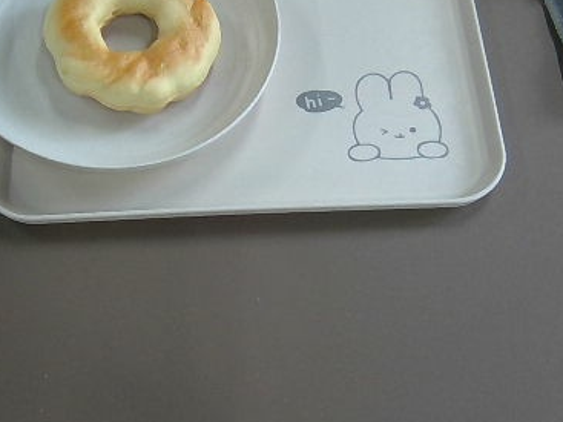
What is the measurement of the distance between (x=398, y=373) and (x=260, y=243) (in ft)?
0.375

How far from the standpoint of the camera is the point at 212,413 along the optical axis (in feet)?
1.298

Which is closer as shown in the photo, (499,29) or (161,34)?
(161,34)

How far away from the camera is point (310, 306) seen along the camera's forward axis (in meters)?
0.429

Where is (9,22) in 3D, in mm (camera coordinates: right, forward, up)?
(-184, 481, 128)

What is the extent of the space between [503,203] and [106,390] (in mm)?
276

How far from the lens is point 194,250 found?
44.0 cm

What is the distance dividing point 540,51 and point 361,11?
130 millimetres

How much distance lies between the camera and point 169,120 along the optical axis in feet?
1.545

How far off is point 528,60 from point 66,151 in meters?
0.326

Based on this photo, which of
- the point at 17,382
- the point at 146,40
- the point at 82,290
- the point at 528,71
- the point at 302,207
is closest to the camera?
the point at 17,382

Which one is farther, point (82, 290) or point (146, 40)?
point (146, 40)

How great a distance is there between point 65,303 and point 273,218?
139 millimetres

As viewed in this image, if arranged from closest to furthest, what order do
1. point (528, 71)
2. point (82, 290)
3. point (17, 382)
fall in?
point (17, 382), point (82, 290), point (528, 71)

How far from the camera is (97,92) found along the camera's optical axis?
17.69 inches

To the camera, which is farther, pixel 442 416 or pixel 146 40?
pixel 146 40

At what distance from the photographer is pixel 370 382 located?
41.1 cm

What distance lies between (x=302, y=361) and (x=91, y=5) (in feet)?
0.854

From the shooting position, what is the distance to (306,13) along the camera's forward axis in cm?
53.3

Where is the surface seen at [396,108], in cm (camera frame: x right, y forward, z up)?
(7.8, 49.9, 7.0)

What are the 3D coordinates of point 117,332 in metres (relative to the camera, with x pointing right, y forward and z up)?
(-0.097, 0.412, -0.071)

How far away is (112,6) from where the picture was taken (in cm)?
46.9

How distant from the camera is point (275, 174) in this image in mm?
468
